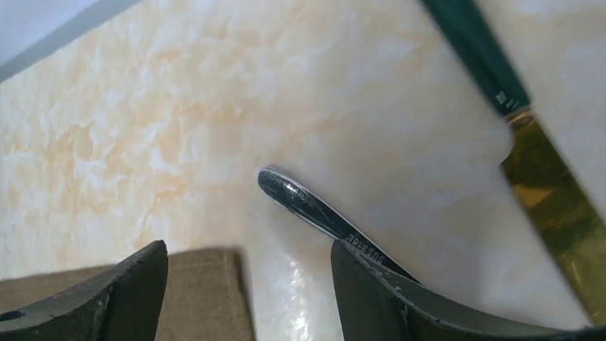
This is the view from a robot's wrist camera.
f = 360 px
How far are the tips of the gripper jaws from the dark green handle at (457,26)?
0.111 m
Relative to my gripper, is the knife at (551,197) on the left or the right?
right
